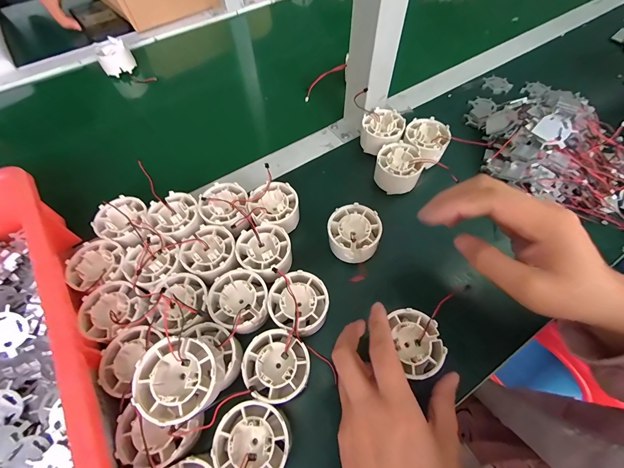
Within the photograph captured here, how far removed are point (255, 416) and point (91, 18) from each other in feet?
2.636

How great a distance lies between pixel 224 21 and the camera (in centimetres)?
61.6

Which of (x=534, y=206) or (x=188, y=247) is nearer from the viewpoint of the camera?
(x=534, y=206)

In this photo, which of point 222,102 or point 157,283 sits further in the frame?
point 222,102

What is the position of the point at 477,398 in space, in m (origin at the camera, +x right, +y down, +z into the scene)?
(0.220, 0.219, 0.382)

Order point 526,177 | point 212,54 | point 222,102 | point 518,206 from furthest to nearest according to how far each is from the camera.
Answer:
point 222,102, point 212,54, point 526,177, point 518,206

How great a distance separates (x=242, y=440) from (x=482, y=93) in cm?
52.8

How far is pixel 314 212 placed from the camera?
40.3cm

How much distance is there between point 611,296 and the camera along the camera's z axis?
0.179m

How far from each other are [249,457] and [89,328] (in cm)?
17.1

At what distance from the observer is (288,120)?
33.01 inches

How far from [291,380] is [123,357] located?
0.141 metres

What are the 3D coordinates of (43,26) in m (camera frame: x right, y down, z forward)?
(-0.745, -0.575, 0.799)

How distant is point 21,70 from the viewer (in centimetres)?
51.2

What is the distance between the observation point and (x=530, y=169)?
31.4 centimetres

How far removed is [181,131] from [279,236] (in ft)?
1.919

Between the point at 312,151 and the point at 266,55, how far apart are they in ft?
1.670

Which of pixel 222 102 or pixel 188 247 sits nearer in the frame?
pixel 188 247

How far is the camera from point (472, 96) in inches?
17.17

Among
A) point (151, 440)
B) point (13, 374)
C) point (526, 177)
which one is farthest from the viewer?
point (526, 177)

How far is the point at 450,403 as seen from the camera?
0.202 meters

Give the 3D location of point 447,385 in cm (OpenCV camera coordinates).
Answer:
(10.0, 11.2, 21.3)

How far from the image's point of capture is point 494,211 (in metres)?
0.178
